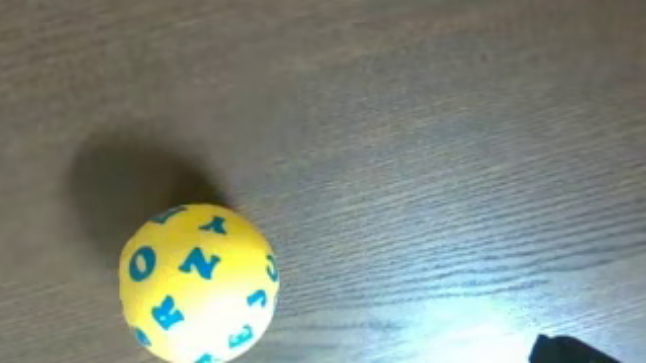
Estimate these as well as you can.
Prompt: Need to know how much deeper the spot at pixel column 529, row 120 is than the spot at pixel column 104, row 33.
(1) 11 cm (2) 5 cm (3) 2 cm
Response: (2) 5 cm

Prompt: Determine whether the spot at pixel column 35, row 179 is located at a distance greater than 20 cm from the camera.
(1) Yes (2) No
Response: (1) Yes

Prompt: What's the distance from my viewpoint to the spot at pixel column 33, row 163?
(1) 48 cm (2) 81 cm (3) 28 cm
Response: (3) 28 cm

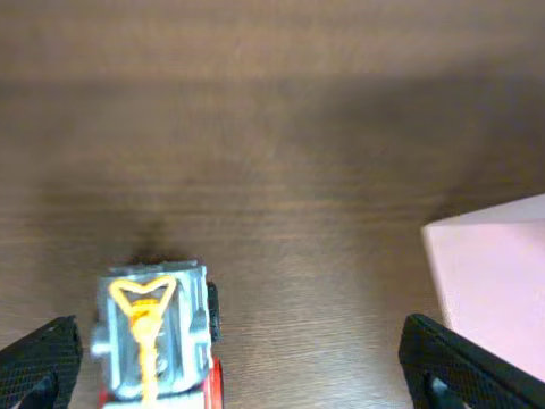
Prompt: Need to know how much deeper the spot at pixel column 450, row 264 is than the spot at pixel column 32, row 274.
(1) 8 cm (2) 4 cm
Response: (2) 4 cm

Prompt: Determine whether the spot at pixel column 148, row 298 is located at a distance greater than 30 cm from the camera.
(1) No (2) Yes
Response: (1) No

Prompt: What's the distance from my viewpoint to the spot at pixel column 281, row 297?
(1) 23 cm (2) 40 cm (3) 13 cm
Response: (1) 23 cm

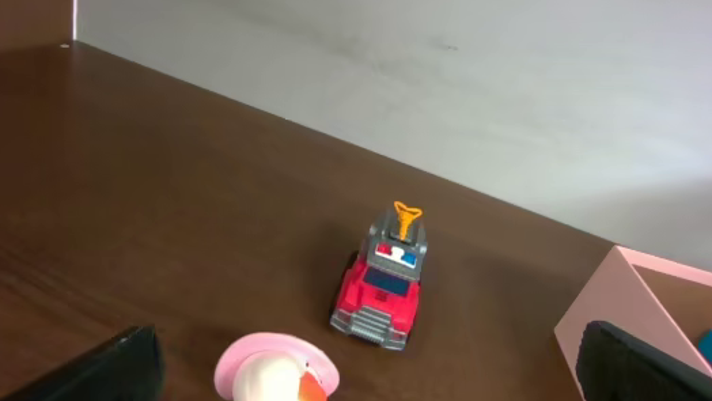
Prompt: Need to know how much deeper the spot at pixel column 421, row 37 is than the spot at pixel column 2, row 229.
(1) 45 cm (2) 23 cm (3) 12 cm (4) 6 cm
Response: (2) 23 cm

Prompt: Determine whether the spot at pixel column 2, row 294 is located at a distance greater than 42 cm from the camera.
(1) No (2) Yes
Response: (1) No

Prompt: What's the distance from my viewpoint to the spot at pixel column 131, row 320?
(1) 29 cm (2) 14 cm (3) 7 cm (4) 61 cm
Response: (1) 29 cm

